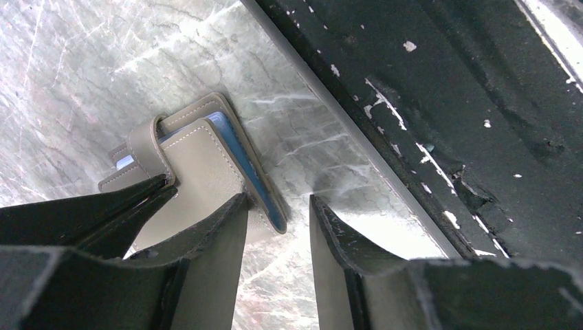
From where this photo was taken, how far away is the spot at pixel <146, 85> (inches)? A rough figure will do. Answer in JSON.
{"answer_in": 7}
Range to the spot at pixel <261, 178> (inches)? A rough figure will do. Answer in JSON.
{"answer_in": 6}
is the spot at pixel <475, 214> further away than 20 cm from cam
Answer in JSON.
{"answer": false}
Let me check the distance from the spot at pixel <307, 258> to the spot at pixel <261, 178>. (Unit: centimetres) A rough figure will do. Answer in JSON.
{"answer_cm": 5}
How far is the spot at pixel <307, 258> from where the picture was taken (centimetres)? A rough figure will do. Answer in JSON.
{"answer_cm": 17}
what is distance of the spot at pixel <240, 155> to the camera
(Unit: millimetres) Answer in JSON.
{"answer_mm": 151}
